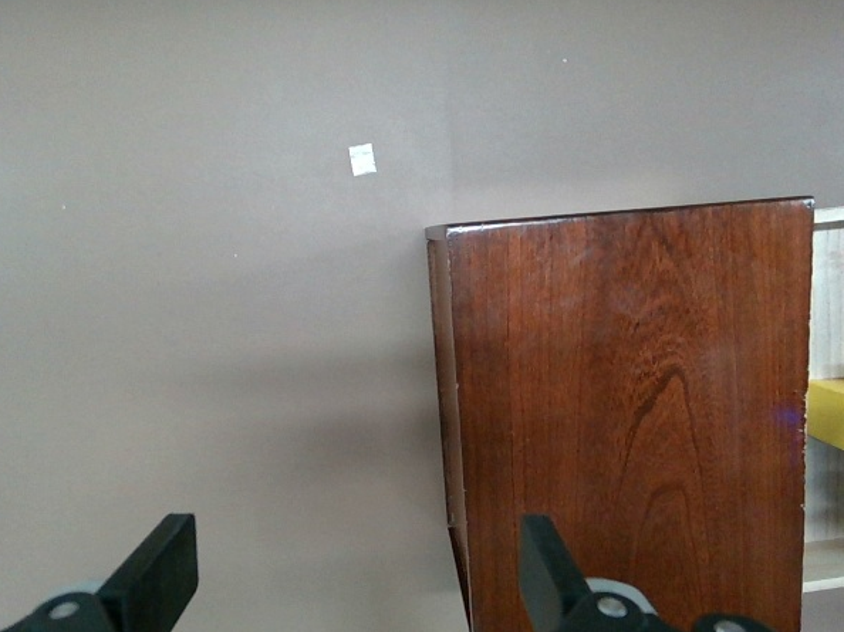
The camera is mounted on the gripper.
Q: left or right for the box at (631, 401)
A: right
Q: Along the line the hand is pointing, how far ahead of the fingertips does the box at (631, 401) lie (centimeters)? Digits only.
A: 23.0
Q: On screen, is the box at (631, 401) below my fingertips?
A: no
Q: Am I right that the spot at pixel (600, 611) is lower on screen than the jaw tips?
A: yes
